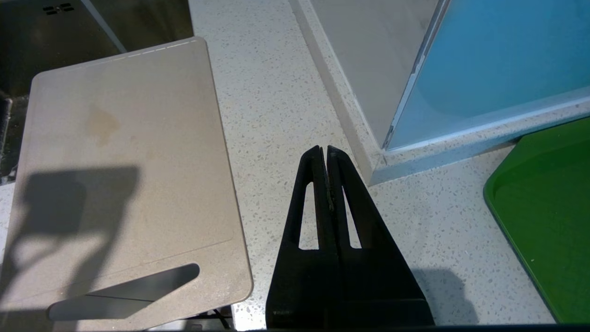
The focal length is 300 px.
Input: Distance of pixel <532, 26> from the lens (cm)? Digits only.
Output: 20.0
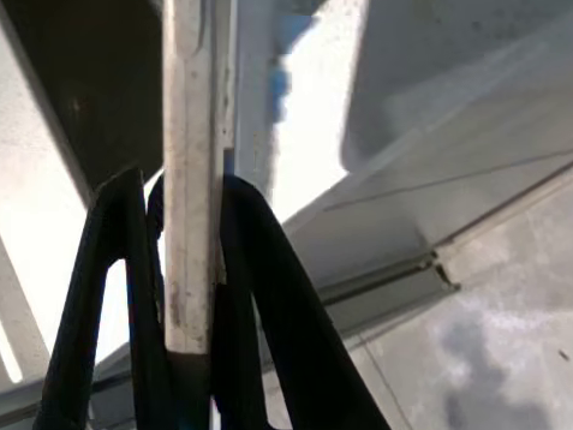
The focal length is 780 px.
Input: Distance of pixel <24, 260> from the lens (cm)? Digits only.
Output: 78.6
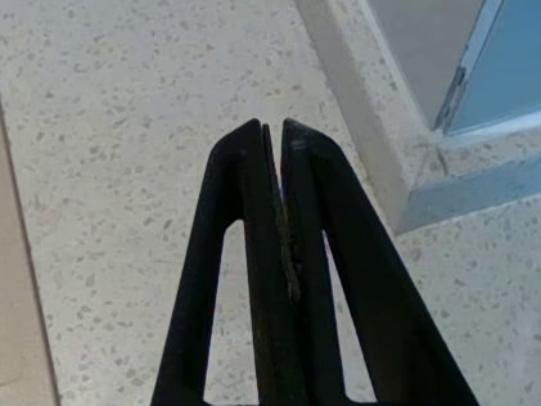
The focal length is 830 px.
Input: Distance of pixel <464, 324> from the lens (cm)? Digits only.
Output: 33.6
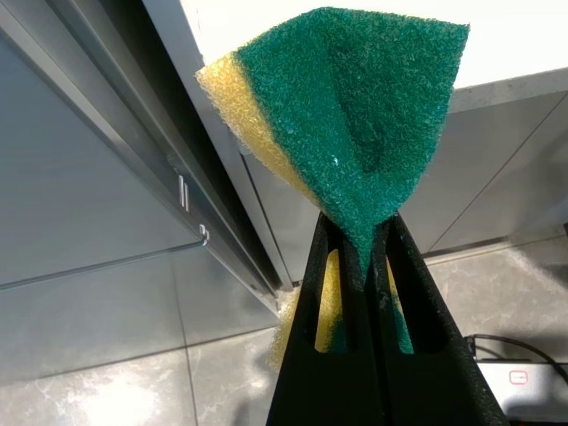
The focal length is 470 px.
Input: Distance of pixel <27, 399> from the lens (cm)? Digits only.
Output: 109.2
